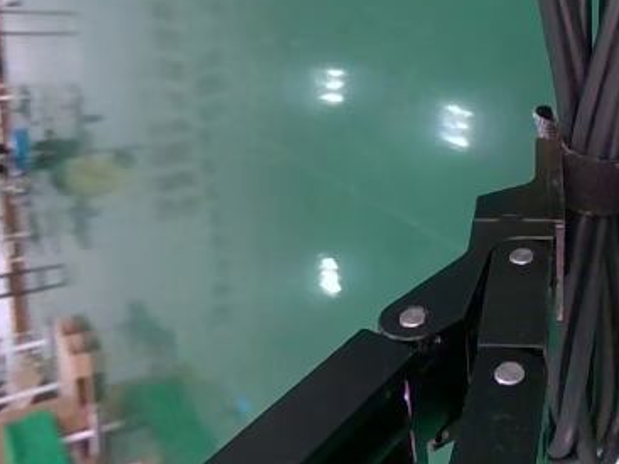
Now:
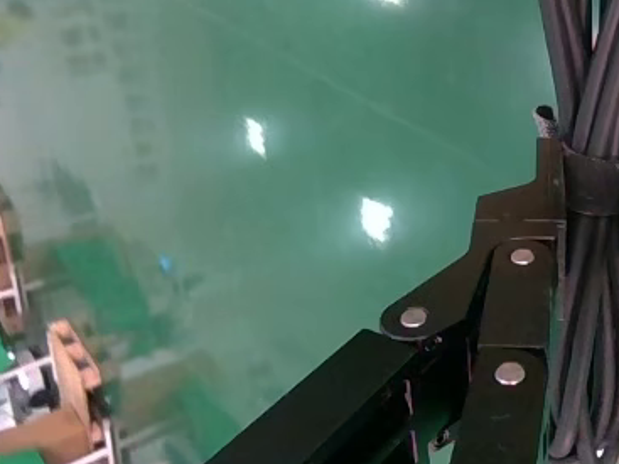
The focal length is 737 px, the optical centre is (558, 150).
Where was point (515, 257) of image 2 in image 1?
on the gripper
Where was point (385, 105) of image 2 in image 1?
hidden
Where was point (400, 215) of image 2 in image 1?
hidden
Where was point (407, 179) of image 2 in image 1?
hidden
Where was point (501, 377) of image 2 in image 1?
on the gripper
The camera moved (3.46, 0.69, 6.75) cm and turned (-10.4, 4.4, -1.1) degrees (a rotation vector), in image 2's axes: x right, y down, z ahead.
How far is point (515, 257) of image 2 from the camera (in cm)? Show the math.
Same point in image 1: it moves with the camera, so can't triangulate
Depth: about 12.3 cm
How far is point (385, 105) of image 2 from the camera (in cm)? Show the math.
Same point in image 1: hidden, so can't triangulate
Depth: about 60.0 cm
